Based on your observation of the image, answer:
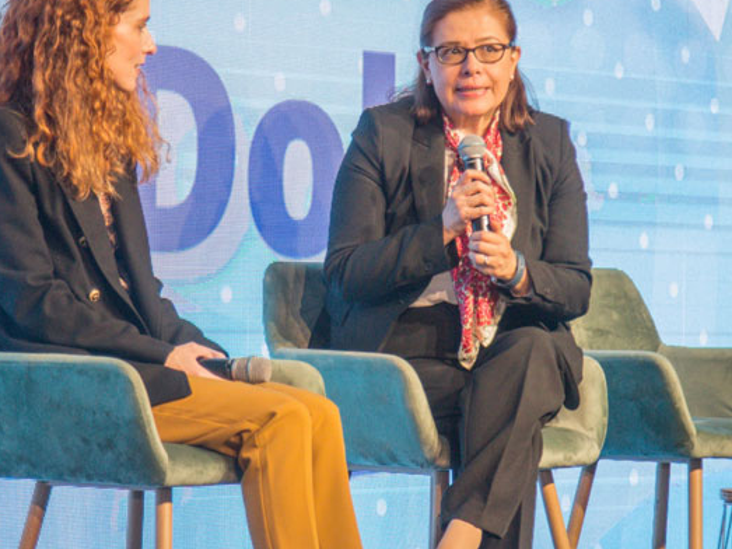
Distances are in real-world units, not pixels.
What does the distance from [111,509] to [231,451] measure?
153 cm

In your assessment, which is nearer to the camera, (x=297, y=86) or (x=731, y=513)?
(x=731, y=513)

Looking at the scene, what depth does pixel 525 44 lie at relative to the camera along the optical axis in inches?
347

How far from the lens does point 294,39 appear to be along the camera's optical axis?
7.96m

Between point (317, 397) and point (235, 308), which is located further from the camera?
point (235, 308)

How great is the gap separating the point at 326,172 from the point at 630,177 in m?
1.32

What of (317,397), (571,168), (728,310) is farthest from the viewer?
(728,310)

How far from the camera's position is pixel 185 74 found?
758 cm

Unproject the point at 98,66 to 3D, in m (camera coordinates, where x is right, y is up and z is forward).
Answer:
(-0.45, 0.35, 6.23)

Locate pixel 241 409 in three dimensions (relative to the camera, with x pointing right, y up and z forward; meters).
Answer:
(-0.20, -0.22, 5.92)

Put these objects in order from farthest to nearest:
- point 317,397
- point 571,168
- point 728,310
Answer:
point 728,310 → point 571,168 → point 317,397

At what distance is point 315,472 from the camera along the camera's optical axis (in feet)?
19.4

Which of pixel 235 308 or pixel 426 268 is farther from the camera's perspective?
pixel 235 308

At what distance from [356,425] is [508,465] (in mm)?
482

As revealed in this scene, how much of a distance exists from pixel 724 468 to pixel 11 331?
3.96 metres

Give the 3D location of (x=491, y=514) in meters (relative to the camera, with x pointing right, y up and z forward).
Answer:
(0.21, -0.41, 6.28)

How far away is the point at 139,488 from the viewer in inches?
232

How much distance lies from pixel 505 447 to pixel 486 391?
5.6 inches

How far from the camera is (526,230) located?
6.97 meters

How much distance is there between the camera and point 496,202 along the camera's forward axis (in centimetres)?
661

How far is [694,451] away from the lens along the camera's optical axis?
7.75m

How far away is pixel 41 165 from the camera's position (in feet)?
19.8

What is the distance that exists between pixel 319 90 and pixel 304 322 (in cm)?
92
